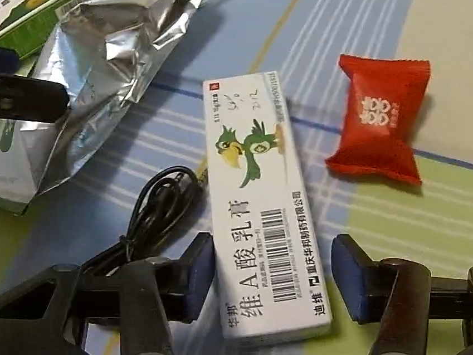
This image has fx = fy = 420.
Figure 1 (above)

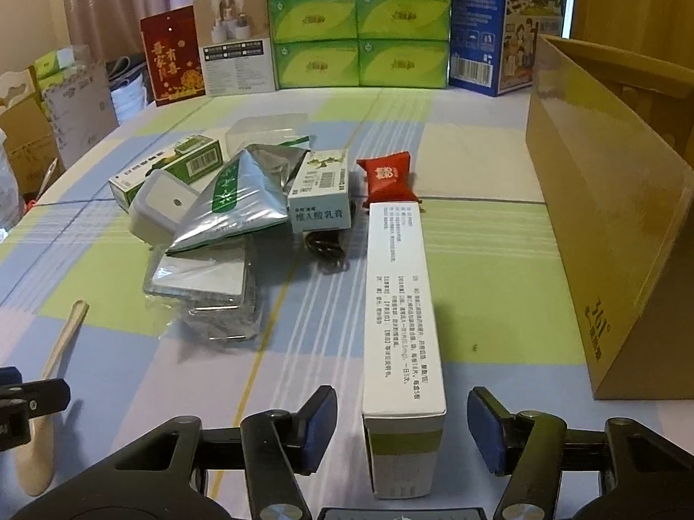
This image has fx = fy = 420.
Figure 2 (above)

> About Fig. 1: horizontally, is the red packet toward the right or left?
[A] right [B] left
A
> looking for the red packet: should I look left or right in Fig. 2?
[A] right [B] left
B
